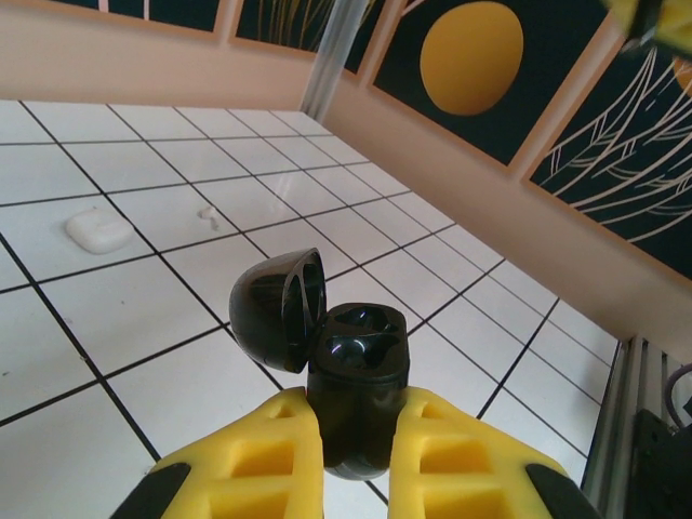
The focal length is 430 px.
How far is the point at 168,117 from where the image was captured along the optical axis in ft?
2.016

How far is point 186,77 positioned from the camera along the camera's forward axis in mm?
655

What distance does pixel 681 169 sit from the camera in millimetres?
589

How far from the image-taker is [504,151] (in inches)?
28.36

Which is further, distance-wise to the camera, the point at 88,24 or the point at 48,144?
the point at 88,24

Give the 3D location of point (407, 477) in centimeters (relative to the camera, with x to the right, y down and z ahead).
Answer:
(0.9, 3.1, 6.0)

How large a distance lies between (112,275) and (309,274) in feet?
1.016

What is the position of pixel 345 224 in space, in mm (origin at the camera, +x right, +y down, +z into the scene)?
(2, -50, 574)

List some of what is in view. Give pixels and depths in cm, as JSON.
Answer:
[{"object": "white charging case", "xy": [100, 230], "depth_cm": 35.7}]

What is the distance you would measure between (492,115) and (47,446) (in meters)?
0.726

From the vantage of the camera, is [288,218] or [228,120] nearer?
[288,218]

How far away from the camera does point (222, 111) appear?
28.07 inches

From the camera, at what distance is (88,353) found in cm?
28.9

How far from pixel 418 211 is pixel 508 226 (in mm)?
168

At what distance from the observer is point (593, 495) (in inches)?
14.27

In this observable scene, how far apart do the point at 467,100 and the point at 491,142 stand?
0.277 feet

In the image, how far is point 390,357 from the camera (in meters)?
0.084

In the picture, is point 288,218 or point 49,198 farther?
point 288,218
